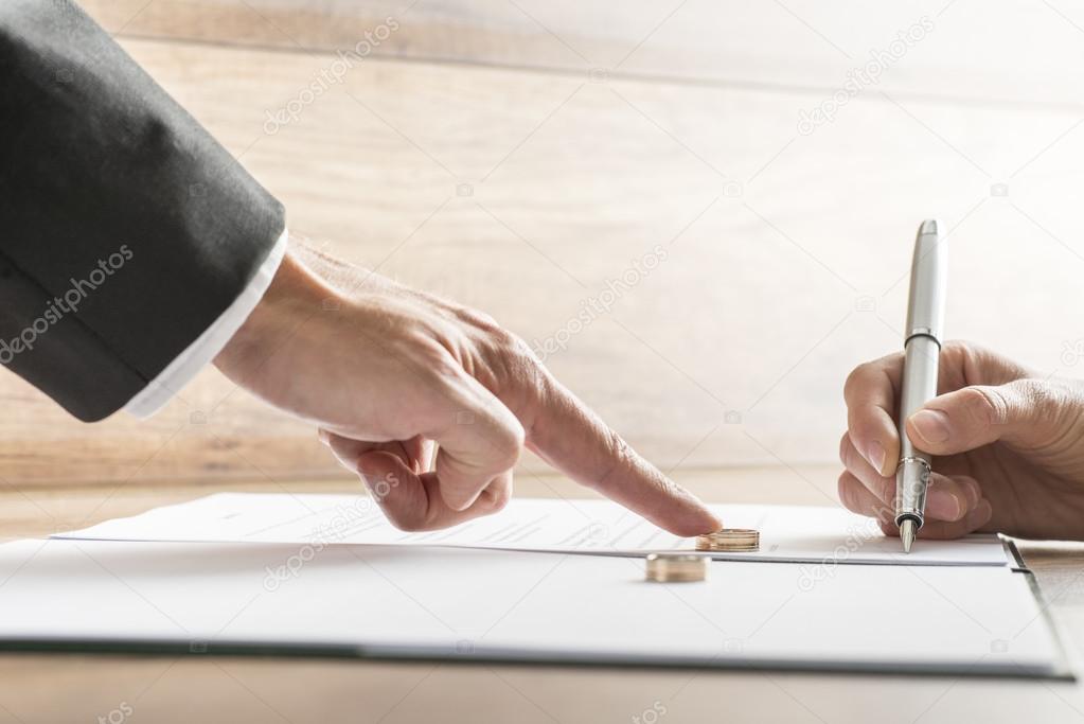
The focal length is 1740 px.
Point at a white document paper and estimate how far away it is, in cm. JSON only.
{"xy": [543, 532], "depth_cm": 63.6}
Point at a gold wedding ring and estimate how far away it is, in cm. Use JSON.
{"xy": [676, 567], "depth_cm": 52.2}
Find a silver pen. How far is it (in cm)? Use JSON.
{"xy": [922, 373], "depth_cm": 65.9}
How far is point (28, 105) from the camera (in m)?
0.517
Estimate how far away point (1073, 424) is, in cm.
64.9
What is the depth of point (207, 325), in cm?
53.2
